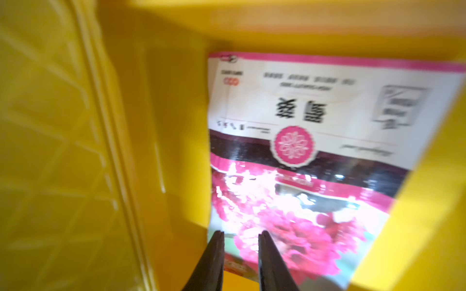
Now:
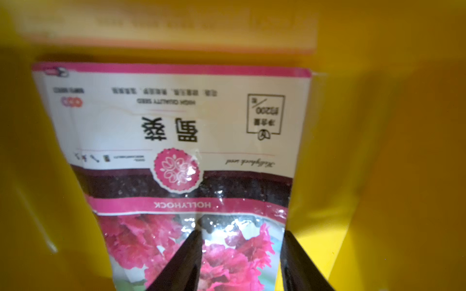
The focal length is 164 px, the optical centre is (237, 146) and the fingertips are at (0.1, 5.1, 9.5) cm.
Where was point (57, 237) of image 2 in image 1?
[167, 182]
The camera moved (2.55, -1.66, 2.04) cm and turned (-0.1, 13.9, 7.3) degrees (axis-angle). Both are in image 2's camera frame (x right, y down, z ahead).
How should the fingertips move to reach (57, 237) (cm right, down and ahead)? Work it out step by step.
In image 1: (167, 182)
Lens distortion: small
Without the rotation = (167, 182) rotated by (0.1, -13.9, -7.3) degrees = (120, 200)
Parallax in x = 120 - 57 = 63 px
Pixels from centre = 120 - 237 = -117 px
Depth = (focal length * move right - pixels from centre * move ahead) / parallax = (164 * 2.55 - (-117) * 2.04) / 63 = (418.2 - (-238.68)) / 63 = 656.88 / 63 = 10.4 cm
Right of the camera ≈ -11.5 cm
Down from the camera ≈ 5.4 cm
From the fingertips = (right, down, depth) - fingertips = (-11.5, 5.4, 10.4) - (0.1, 5.1, 9.5) = (-11.6, 0.3, 0.9) cm
Between the fingers? no
